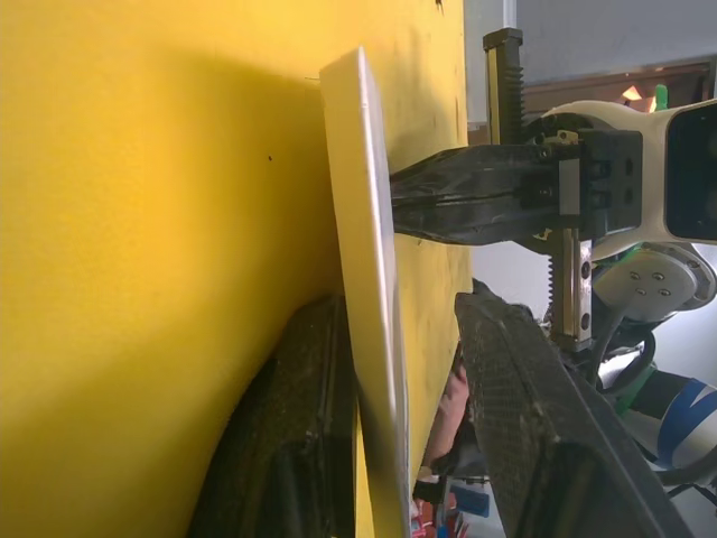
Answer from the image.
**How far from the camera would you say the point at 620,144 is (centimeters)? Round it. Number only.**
14

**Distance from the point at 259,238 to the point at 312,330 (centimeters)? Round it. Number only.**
2

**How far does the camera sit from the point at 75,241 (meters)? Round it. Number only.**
0.05

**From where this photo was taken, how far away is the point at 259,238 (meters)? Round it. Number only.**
0.07

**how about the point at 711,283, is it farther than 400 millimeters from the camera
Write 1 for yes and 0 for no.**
0

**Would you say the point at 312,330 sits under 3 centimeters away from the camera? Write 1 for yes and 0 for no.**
0

